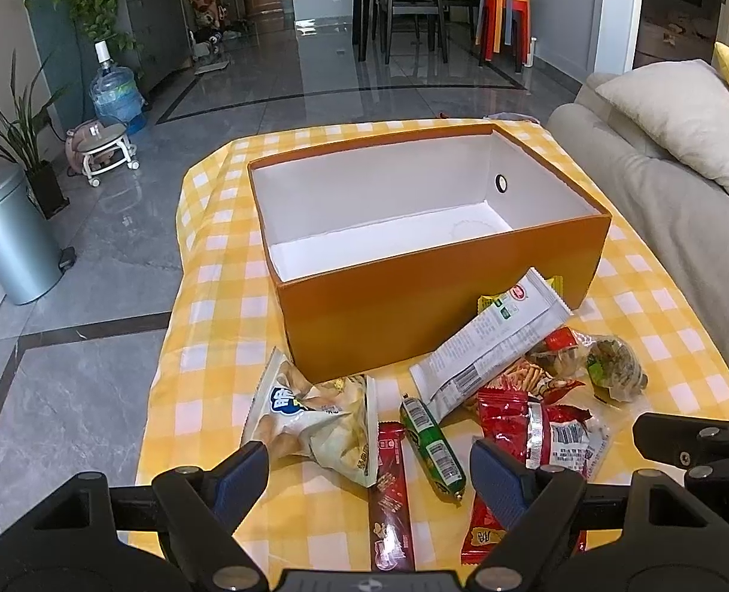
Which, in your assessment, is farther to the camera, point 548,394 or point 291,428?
point 548,394

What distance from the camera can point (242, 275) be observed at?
0.486 metres

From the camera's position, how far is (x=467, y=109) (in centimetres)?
202.9

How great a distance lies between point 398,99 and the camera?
2.148m

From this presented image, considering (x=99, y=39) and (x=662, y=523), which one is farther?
(x=99, y=39)

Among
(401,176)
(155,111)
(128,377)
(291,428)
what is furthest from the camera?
(155,111)

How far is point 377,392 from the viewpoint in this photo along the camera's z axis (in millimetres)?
370

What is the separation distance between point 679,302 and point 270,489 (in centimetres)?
47.5

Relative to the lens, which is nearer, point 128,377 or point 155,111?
point 128,377

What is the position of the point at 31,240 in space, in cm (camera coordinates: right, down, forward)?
(-100.7, -19.8, 107.8)

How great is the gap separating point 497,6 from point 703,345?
2.692 meters

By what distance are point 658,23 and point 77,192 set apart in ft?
13.418

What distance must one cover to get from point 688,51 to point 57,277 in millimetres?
4259

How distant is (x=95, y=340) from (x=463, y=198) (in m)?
0.959

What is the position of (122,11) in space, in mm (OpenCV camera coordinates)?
(-1414, -1731, 1963)

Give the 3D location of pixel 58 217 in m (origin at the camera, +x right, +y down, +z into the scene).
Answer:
(-1.261, -0.358, 1.521)

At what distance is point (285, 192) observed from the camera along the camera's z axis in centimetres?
48.2

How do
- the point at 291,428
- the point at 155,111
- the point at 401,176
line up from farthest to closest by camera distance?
the point at 155,111, the point at 401,176, the point at 291,428

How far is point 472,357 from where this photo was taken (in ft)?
1.101

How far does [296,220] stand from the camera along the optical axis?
0.511m

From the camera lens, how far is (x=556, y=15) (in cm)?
222.1

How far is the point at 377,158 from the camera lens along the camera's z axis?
1.610 ft

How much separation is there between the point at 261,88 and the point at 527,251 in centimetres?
253.6
